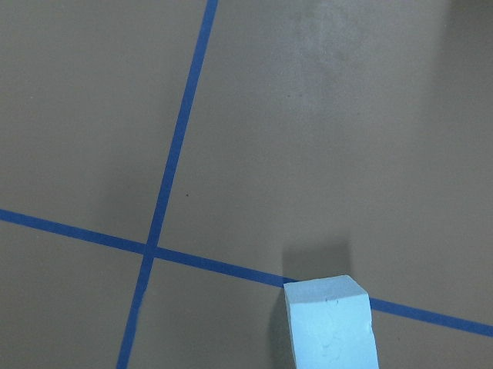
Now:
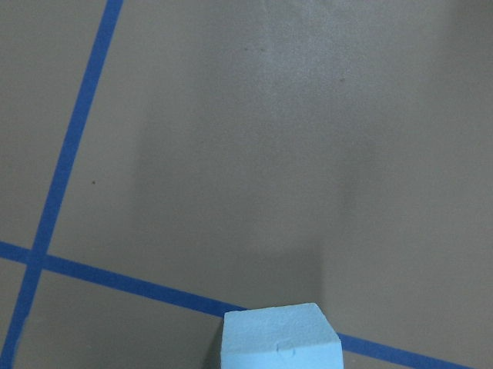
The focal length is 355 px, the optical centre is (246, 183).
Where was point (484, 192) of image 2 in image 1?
out of view
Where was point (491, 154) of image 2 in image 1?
out of view
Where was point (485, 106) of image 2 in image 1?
out of view
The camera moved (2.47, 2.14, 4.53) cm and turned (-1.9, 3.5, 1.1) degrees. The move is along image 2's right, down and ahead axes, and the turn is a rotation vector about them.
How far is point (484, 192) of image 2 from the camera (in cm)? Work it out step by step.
In image 1: out of view, so can't triangulate
Estimated depth ≈ 23.6 cm
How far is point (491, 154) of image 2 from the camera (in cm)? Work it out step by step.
In image 1: out of view, so can't triangulate
Estimated depth ≈ 23.6 cm
